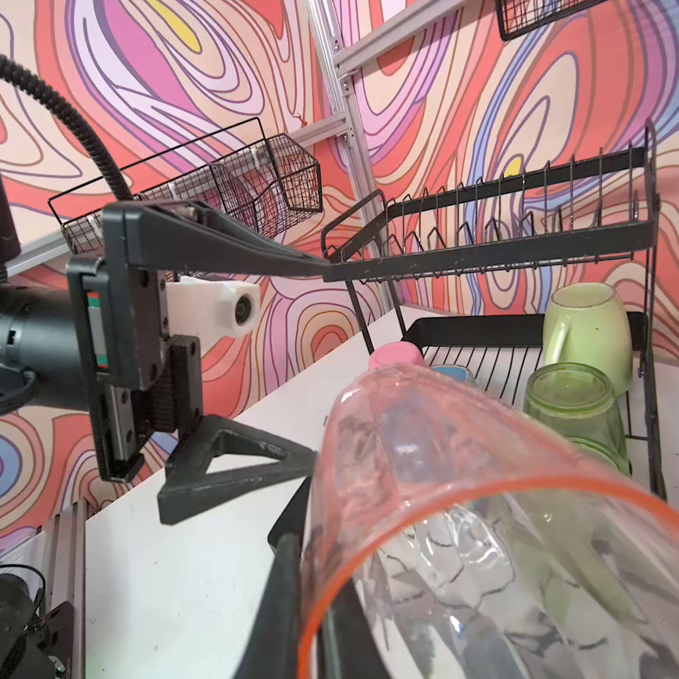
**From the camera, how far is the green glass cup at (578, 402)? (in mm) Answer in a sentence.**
I'd say 310 mm.

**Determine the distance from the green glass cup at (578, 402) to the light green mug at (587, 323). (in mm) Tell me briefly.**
Around 117 mm, point to point.

